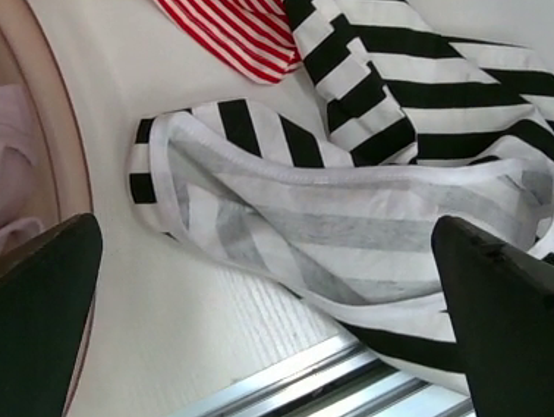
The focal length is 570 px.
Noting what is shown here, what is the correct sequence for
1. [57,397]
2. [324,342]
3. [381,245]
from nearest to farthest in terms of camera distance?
1. [57,397]
2. [381,245]
3. [324,342]

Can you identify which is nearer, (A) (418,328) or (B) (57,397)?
(B) (57,397)

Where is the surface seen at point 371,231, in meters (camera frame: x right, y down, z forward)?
(0.060, 0.014, 0.365)

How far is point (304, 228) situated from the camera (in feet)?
1.22

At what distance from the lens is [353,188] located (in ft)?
1.22

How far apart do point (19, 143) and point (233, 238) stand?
146 millimetres

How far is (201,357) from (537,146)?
0.28 meters

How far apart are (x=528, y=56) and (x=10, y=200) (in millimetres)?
388

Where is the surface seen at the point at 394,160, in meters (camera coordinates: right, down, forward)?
(0.082, -0.033, 0.394)

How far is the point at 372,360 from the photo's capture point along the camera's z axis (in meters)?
0.41

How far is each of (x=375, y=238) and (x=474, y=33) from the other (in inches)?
8.37

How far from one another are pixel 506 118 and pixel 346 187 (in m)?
0.15

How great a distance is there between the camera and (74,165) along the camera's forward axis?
282 millimetres

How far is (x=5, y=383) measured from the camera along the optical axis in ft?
0.33

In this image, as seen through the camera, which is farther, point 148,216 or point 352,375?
point 352,375

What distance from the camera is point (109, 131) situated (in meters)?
0.39

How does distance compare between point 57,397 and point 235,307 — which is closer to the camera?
point 57,397

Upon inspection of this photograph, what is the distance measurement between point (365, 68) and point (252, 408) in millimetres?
238

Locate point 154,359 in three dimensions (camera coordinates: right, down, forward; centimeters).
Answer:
(-7.9, 9.6, 37.7)

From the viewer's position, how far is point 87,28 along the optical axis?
394mm

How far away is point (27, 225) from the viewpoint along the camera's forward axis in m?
0.29

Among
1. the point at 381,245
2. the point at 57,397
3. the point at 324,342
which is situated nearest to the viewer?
the point at 57,397

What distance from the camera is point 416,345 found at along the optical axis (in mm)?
374
